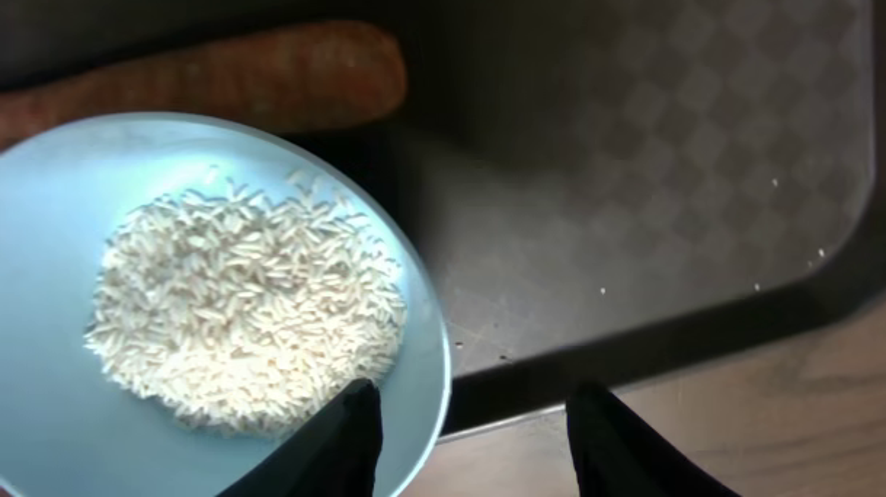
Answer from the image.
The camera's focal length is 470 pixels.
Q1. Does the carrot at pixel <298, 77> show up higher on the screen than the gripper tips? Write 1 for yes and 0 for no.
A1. 1.

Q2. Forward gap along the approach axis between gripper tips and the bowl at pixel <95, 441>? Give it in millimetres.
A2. The forward offset of the bowl at pixel <95, 441> from the gripper's fingertips along the tool axis is 24 mm.

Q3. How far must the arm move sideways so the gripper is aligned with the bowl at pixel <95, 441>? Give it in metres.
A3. For the fingers to line up with the bowl at pixel <95, 441>, the hand should shift 0.107 m left.

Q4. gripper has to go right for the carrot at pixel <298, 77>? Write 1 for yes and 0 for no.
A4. 0

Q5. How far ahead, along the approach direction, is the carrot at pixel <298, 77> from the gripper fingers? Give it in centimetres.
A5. Depth-wise, along the approach, the carrot at pixel <298, 77> lies in front of the fingers by 4.9 cm.

